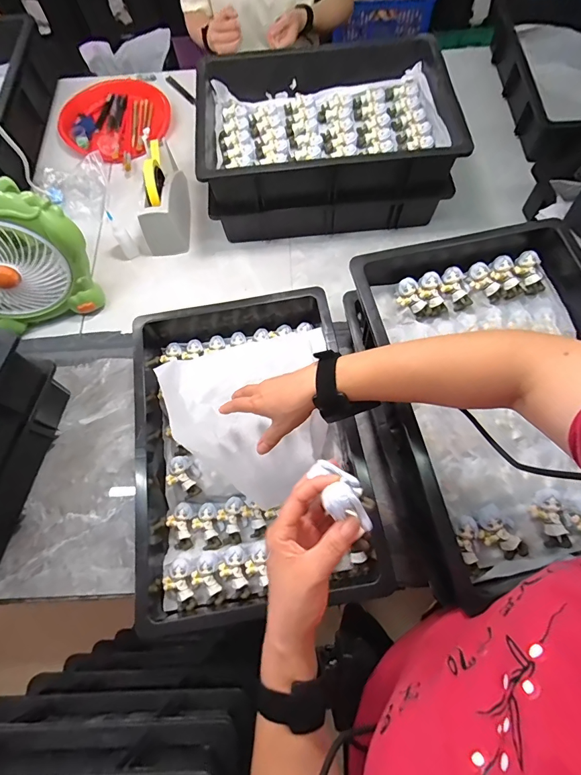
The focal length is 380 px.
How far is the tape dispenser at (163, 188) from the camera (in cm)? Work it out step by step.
Edge pixels: (164, 142), (163, 256)
Physical size ≈ 21.7 cm
Size in pixels = √((164 − 163)² + (256 − 142)²) = 114 px
Distance = focal length × physical size ÷ size in pixels = 380 × 21.7 ÷ 114 = 72.3 cm
